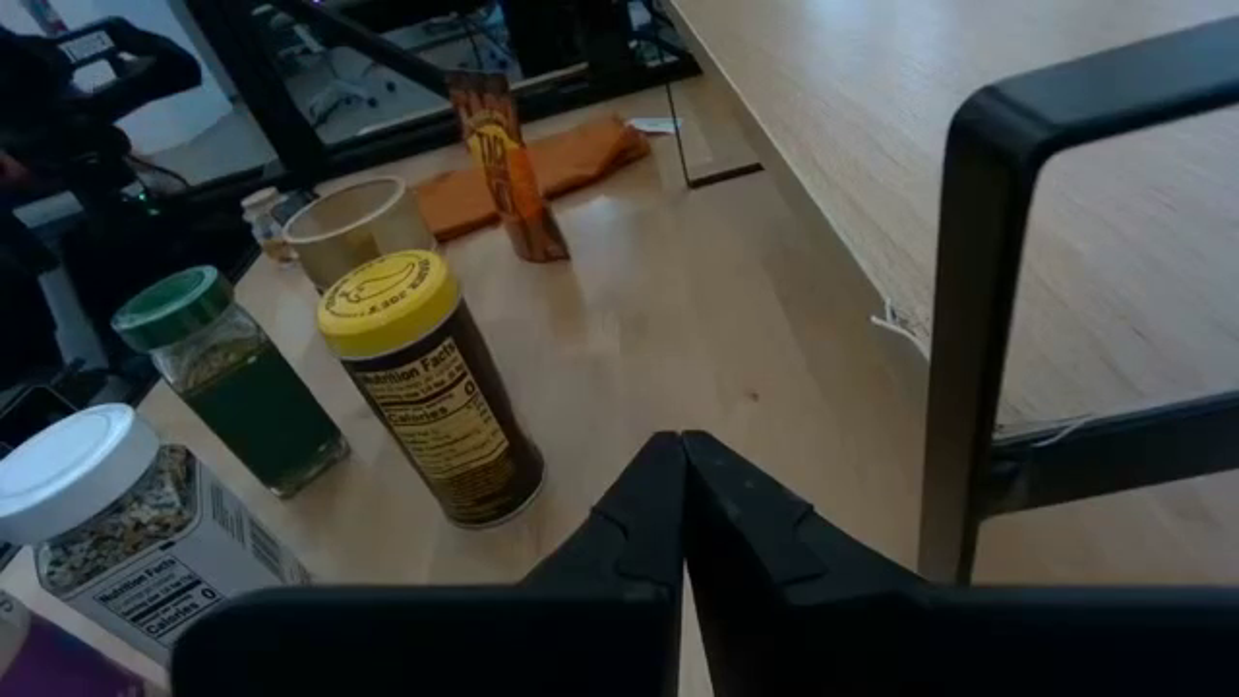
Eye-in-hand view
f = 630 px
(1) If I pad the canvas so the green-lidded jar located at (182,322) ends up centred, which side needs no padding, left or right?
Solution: right
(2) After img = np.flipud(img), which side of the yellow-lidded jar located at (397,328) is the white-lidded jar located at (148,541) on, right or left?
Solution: left
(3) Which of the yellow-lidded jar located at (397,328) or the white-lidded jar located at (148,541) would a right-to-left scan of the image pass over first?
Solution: the yellow-lidded jar
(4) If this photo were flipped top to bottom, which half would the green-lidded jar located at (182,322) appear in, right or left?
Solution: left
